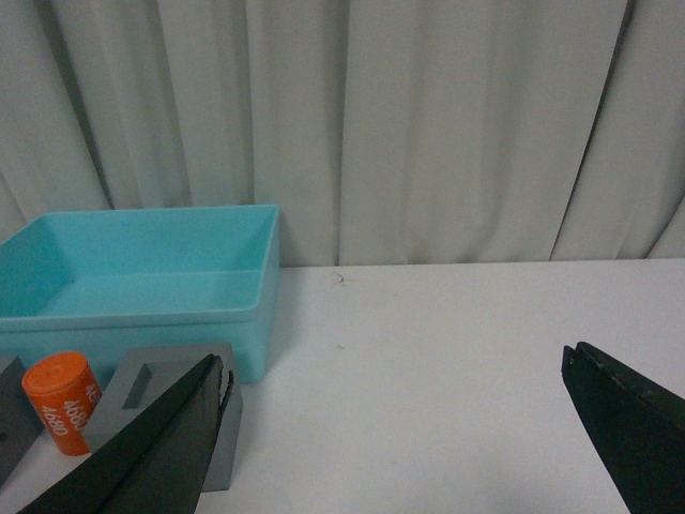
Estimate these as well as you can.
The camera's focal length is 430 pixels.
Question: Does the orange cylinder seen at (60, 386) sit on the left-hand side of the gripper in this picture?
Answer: yes

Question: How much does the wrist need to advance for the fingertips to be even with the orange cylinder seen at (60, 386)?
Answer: 6.3 in

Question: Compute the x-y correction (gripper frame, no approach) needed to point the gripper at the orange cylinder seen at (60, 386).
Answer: left by 9.1 in, down by 7.1 in

